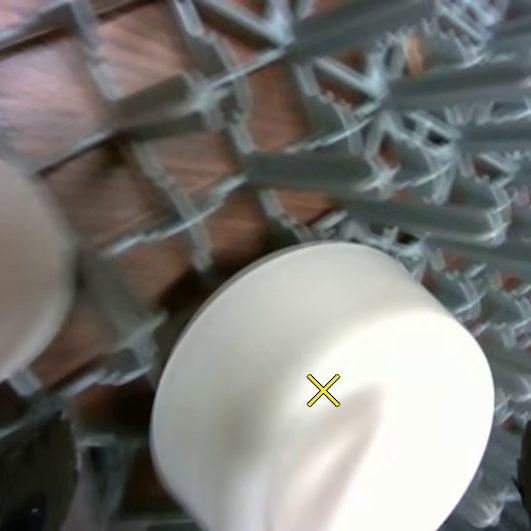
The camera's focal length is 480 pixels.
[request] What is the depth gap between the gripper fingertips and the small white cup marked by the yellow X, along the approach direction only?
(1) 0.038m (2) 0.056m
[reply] 1
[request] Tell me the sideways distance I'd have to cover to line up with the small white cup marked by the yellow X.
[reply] 0.008m right
